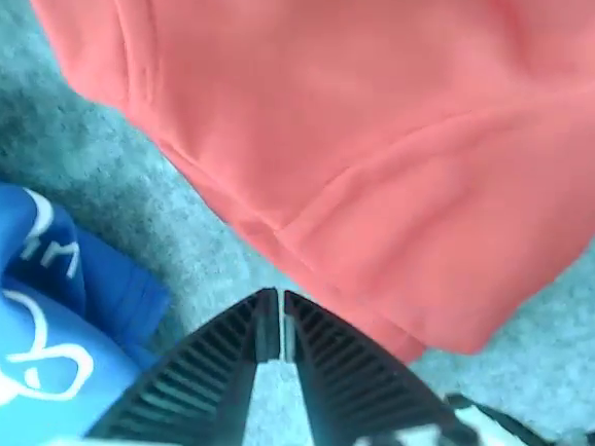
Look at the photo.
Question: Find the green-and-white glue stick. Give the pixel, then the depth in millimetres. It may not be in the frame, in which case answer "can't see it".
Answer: can't see it

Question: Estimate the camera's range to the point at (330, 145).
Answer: 161 mm

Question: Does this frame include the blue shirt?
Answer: Yes

